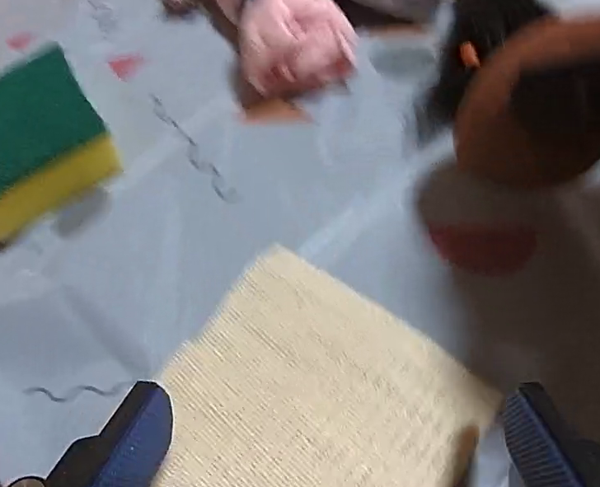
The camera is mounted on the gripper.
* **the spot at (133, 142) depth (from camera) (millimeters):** 231
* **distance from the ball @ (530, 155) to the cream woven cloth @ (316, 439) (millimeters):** 104
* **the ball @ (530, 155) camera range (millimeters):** 139
